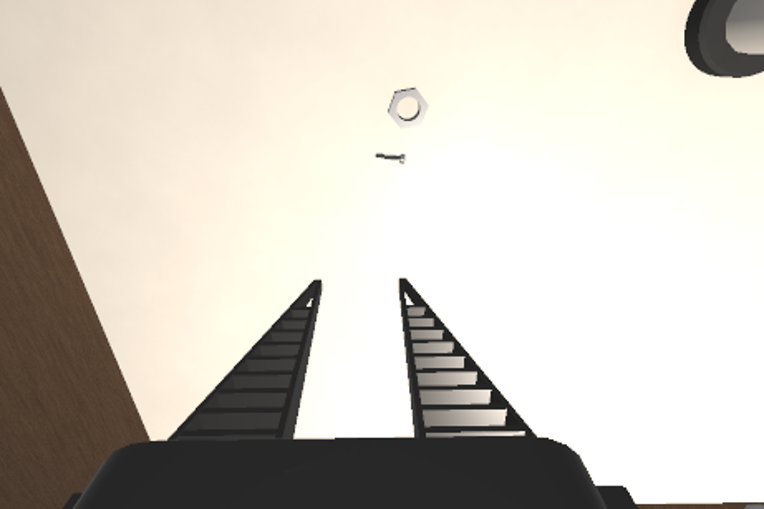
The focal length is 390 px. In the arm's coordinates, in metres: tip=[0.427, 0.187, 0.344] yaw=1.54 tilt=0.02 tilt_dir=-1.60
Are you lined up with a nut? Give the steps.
Nut: pixel (416, 116)
Where the gripper would land: (372, 148)
Offset right in the picture ≈ 0.041 m
Offset up in the picture ≈ 0.031 m
Picture right, in the arm's axes = (cos(yaw), sin(yaw)) = (cos(1.54), sin(1.54)) = (0.031, 1.000)
Picture up, in the arm's axes = (-sin(yaw), cos(yaw)) = (-1.000, 0.031)
Move = offset right × picture right + offset up × picture up = 0.041 × (0.031, 1.000) + 0.031 × (-1.000, 0.031) = (-0.030, 0.042) m
Target = tip + move = (0.427, 0.187) + (-0.030, 0.042) = (0.397, 0.229) m
Distance to move = √((-0.030)² + 0.042²) = 0.052 m
Lined up (within 0.02 m)? 0.052 ≥ 0.02, so no
